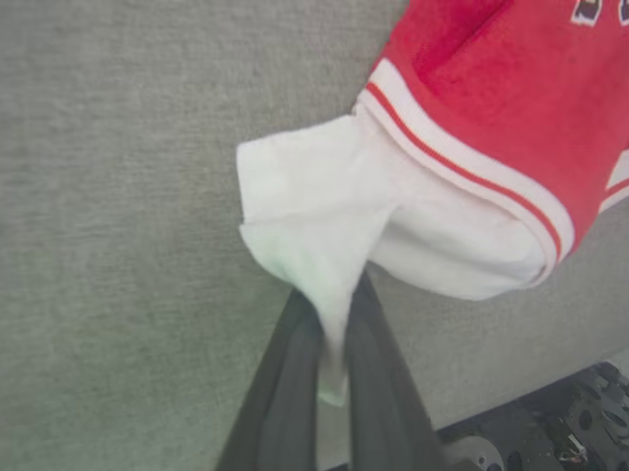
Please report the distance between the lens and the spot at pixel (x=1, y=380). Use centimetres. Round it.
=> 11
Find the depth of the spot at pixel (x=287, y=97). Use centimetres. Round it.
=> 12
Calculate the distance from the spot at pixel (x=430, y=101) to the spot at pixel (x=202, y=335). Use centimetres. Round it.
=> 12
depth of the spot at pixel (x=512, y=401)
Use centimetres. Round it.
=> 16
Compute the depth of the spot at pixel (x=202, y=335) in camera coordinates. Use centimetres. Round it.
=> 12
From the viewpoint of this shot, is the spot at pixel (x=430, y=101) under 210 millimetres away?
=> Yes.
